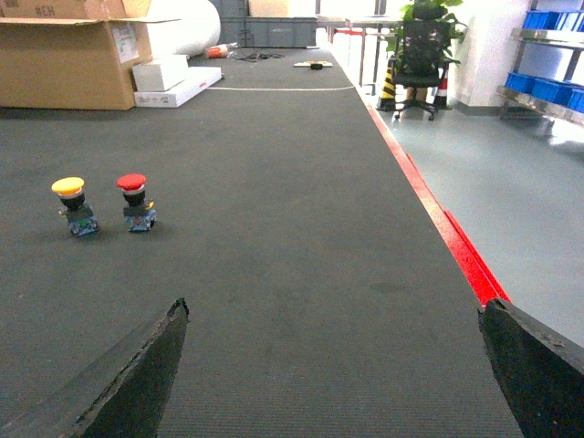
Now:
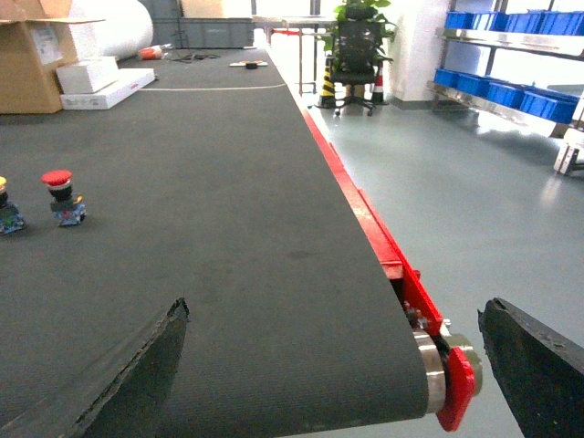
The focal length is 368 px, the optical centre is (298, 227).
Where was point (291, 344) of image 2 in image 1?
[384, 403]
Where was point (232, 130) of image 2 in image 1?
[300, 134]
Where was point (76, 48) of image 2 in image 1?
[151, 47]
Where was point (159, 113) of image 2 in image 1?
[226, 113]
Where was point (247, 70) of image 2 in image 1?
[312, 71]
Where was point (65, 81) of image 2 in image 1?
[139, 79]
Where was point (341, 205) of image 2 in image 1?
[427, 229]
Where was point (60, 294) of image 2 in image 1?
[130, 310]
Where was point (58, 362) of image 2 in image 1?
hidden
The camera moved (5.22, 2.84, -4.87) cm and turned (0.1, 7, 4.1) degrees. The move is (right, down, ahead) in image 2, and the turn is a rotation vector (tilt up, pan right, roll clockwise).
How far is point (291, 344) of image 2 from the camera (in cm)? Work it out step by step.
In image 1: (384, 403)
Lens distortion: small
Corrected for the turn = (384, 403) rotated by (-0.1, -7, -4.1) degrees = (350, 395)
Shift in x = 350 - 291 = 59 px
Pixels from centre = 350 - 298 = 52 px
Depth = (focal length * move right - pixels from centre * move ahead) / shift = (368 * 5.22 - 52 * (-4.87)) / 59 = (1920.96 - (-253.24)) / 59 = 2174.2 / 59 = 36.9 cm
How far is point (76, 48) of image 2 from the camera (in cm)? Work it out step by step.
In image 1: (151, 47)
Lens distortion: small
Corrected for the turn = (151, 47) rotated by (-0.1, -7, -4.1) degrees = (82, 50)
Shift in x = 82 - 76 = 6 px, too small to triangulate
Depth: about 125.4 cm
